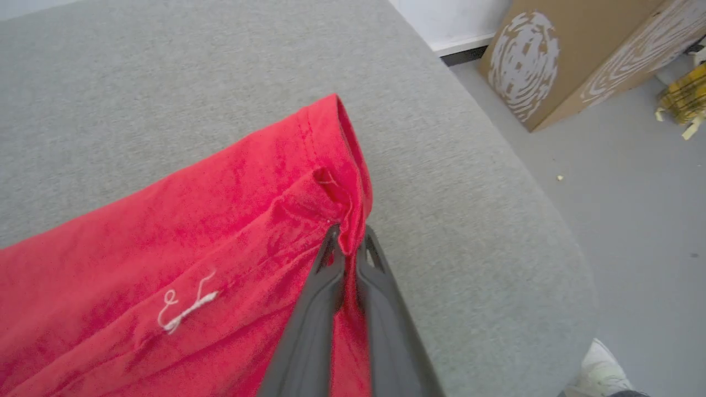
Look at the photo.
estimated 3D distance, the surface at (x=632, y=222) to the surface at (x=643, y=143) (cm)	24.6
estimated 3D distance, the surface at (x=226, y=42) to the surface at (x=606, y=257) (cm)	74.5
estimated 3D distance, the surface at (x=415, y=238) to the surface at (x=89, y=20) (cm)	36.4
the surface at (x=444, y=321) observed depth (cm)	16.3
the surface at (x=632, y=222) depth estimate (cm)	57.2
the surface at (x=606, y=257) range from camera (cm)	53.4
